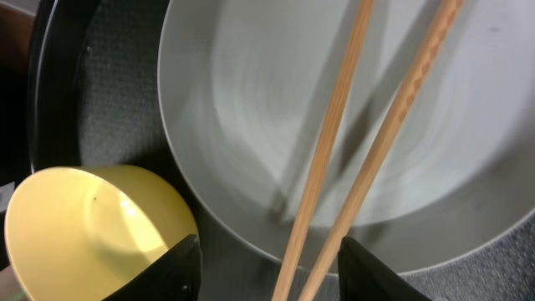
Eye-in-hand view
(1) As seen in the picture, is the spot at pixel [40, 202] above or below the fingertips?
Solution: above
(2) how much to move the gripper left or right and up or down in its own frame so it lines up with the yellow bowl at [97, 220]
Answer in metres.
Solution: left 0.125 / down 0.059
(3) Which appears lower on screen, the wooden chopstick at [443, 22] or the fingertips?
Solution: the fingertips
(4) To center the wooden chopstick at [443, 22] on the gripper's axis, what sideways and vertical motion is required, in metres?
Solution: right 0.080 / up 0.073
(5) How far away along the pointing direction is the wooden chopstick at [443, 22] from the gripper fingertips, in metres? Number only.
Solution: 0.062
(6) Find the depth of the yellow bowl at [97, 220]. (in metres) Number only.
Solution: 0.200
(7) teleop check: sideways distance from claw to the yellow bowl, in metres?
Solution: left 0.125
